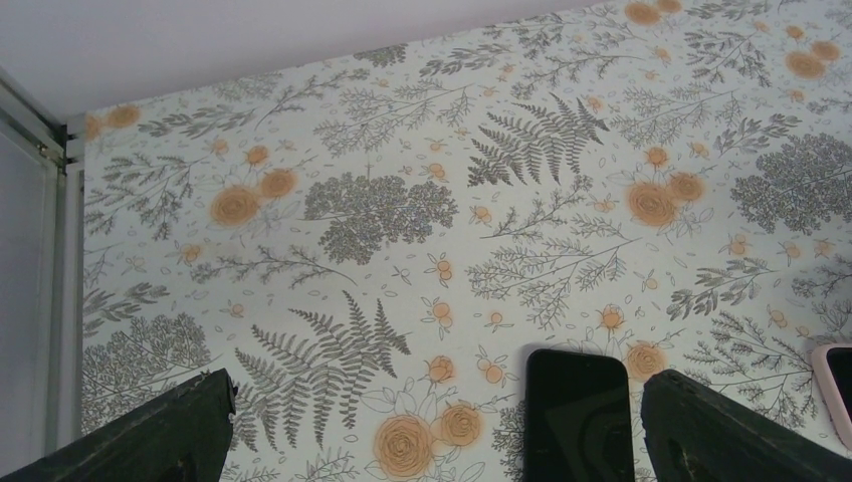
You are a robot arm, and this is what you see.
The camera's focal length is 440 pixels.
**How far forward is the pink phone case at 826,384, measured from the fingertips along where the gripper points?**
The along-axis distance from the fingertips to the pink phone case at 826,384 works out to 0.171 meters.

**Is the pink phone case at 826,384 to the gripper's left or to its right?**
Aligning the TCP with the pink phone case at 826,384 requires a shift to the right.

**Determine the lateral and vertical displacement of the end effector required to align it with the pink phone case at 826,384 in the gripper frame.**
To center the pink phone case at 826,384 on the tool axis, the gripper moves 0.285 meters to the right and 0.155 meters down.

